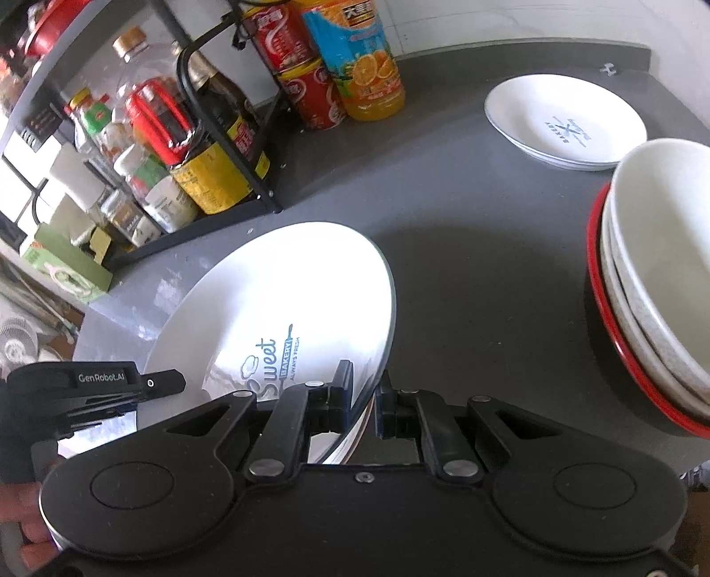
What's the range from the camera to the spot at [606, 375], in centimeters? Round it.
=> 17 cm.
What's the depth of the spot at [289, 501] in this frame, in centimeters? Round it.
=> 5 cm.
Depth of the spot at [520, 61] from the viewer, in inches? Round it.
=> 13 in.
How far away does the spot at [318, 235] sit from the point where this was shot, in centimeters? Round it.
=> 19 cm.
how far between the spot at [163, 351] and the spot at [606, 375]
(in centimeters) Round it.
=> 31 cm.
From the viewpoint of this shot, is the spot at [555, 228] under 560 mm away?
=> Yep.
